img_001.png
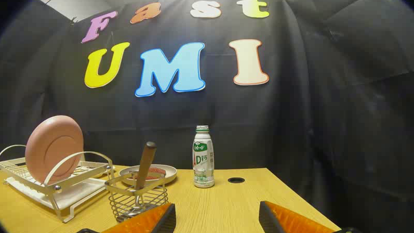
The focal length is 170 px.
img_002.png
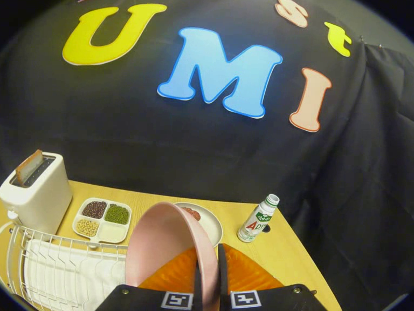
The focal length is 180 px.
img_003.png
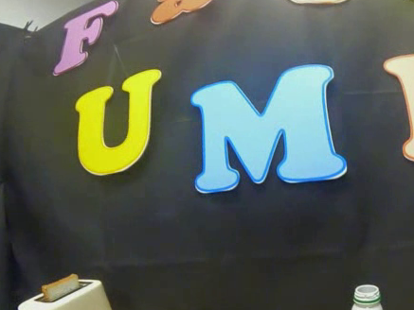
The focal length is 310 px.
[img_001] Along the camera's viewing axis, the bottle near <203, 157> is 45 cm out.
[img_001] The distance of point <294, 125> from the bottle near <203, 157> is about 48 cm.
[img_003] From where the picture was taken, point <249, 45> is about 75 cm away.
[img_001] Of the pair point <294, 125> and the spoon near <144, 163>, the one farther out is point <294, 125>.
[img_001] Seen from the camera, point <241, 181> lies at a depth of 48 cm.
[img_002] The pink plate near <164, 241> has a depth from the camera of 20 cm.
